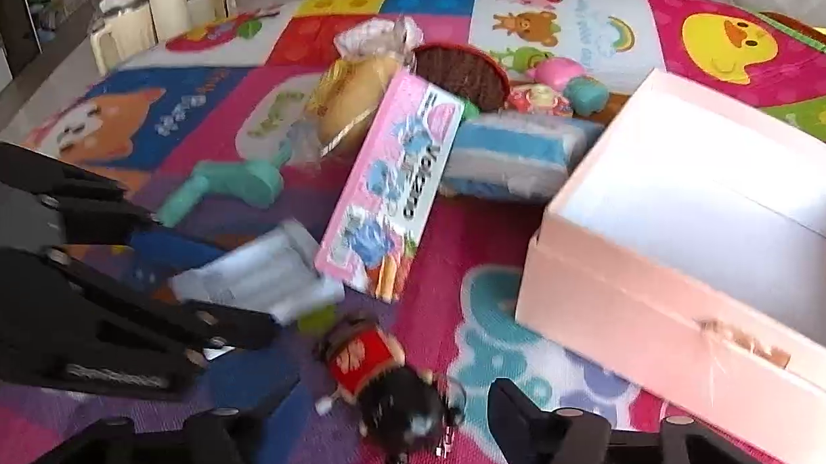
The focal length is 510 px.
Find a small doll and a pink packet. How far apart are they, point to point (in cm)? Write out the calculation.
Small doll: pixel (382, 381), depth ≈ 18.0 cm
Pink packet: pixel (395, 191), depth ≈ 25.0 cm
Difference in the image plane ≈ 7.9 cm
Depth difference = 25.0 - 18.0 = 7.0 cm
Straight-line distance = √(difference in the image plane² + depth difference²) = √(7.9² + 7.0²) = 10.6 cm
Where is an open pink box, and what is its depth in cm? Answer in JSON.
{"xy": [726, 272], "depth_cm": 25.0}
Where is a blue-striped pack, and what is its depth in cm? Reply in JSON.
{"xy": [514, 157], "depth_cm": 23.2}
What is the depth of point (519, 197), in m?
0.244
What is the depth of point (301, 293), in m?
0.236
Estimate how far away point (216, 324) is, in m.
0.193
